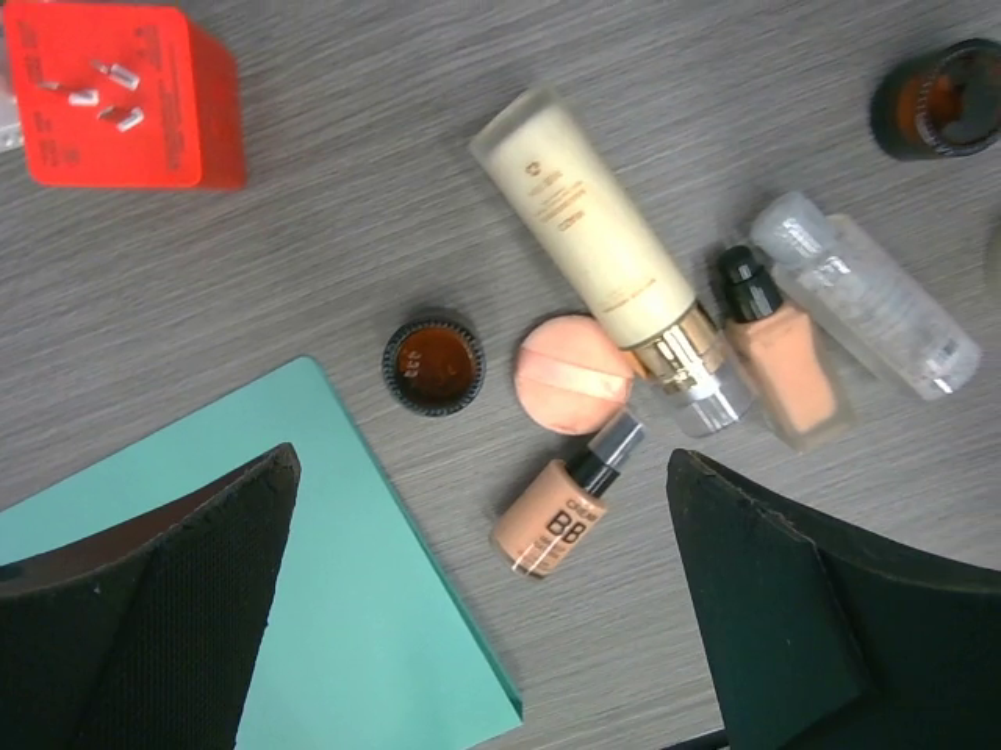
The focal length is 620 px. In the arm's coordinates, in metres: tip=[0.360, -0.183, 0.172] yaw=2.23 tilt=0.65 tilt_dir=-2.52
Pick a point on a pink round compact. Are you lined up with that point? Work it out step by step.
Pink round compact: at (571, 374)
Going straight down, the gripper lands at: (481, 354)
Error right in the image ~ 0.043 m
Error up in the image ~ -0.013 m
Image right, in the arm's axes = (cos(yaw), sin(yaw)) = (cos(2.23), sin(2.23)) = (-0.612, 0.790)
Image up, in the arm's axes = (-sin(yaw), cos(yaw)) = (-0.790, -0.612)
Move = error right * image right + error up * image up = 0.043 * (-0.612, 0.790) + (-0.013) * (-0.790, -0.612) = (-0.016, 0.042) m
Goal = tip + move = (0.360, -0.183) + (-0.016, 0.042) = (0.344, -0.141) m
Length of the move = sqrt((-0.016)**2 + 0.042**2) = 0.045 m
Lined up (within 0.02 m)? 0.045 >= 0.02, so no
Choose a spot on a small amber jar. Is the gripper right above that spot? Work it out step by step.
Small amber jar: at (936, 105)
Going straight down, the gripper lands at: (481, 354)
Error right in the image ~ 0.192 m
Error up in the image ~ 0.108 m
Image right, in the arm's axes = (cos(yaw), sin(yaw)) = (cos(2.23), sin(2.23)) = (-0.612, 0.790)
Image up, in the arm's axes = (-sin(yaw), cos(yaw)) = (-0.790, -0.612)
Move = error right * image right + error up * image up = 0.192 * (-0.612, 0.790) + 0.108 * (-0.790, -0.612) = (-0.203, 0.086) m
Goal = tip + move = (0.360, -0.183) + (-0.203, 0.086) = (0.157, -0.097) m
Length of the move = sqrt((-0.203)**2 + 0.086**2) = 0.220 m
Lined up (within 0.02 m)? 0.220 >= 0.02, so no
